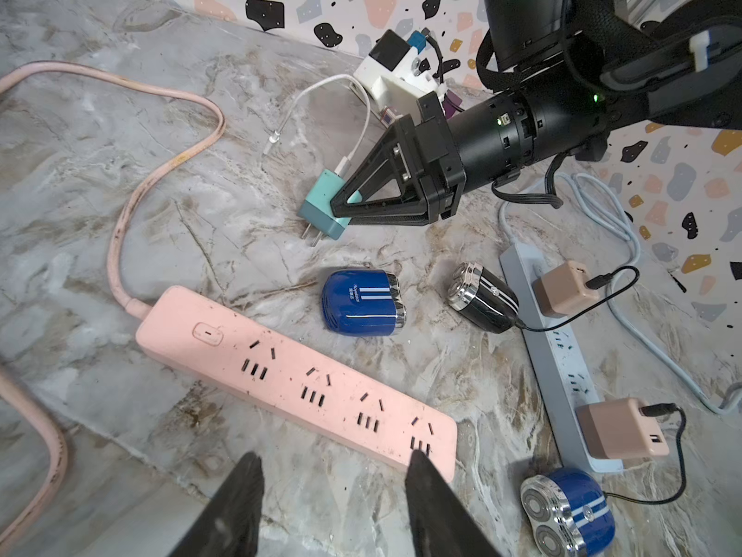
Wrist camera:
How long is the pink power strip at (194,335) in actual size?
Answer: approx. 22.4 centimeters
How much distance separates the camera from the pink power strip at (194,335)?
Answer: approx. 19.5 centimeters
